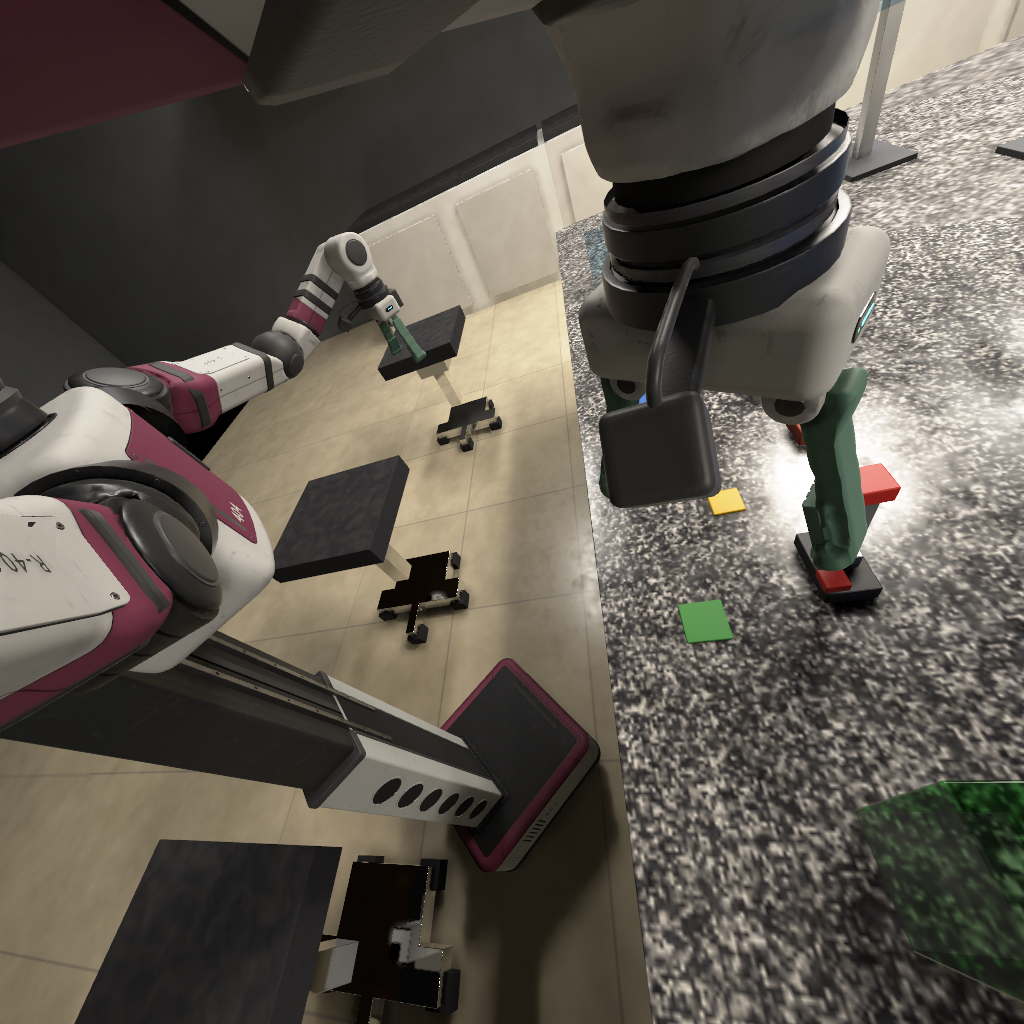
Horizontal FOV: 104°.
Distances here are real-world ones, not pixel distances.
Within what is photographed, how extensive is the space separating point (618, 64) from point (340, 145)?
524.5cm

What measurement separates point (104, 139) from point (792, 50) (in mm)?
6402

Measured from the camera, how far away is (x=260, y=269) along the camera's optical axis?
15.161ft

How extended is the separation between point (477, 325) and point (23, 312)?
5.558m

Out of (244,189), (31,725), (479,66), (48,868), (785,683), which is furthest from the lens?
(244,189)

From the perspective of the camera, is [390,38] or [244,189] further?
[244,189]

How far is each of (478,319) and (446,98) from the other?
6.011 ft

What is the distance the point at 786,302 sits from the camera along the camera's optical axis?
0.362 ft

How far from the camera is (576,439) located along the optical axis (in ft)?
7.420

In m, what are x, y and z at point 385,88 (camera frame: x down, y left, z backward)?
(-3.682, 1.100, -3.483)

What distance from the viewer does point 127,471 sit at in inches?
11.35

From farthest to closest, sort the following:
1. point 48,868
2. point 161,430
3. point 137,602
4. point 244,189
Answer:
point 244,189 → point 48,868 → point 161,430 → point 137,602

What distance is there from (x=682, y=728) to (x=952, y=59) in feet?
15.408

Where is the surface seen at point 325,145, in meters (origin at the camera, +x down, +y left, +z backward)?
(-3.458, 1.760, -3.780)

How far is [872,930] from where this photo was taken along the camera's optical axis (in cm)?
36.1

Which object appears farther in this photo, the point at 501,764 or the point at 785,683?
the point at 501,764

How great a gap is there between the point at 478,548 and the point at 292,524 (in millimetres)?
844

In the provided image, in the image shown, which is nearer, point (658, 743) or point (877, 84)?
point (658, 743)

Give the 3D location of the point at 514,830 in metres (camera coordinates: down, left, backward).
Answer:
(0.825, -0.006, -1.037)

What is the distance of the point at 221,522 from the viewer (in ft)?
1.287

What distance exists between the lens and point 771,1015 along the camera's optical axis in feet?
1.158

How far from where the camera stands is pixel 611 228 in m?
0.119

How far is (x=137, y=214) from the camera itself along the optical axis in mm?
4248
